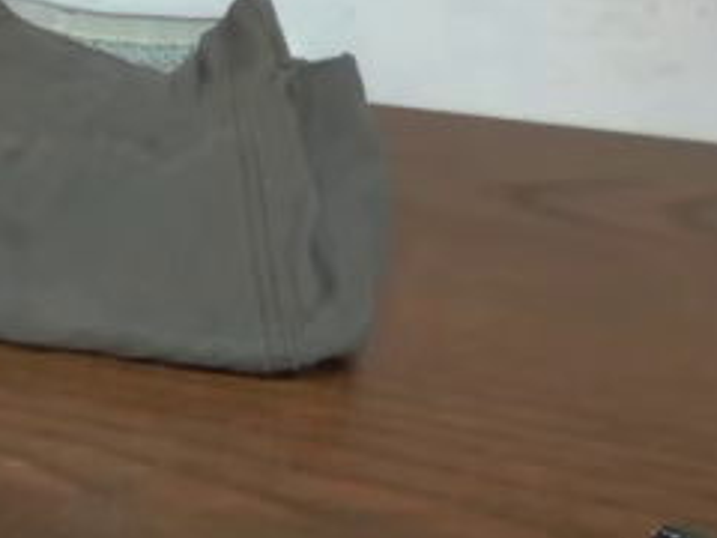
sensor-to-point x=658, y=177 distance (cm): 59.9
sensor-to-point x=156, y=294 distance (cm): 37.4
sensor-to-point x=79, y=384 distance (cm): 35.6
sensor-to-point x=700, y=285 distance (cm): 50.4
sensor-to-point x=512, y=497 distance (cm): 35.5
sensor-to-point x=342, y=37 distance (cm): 58.9
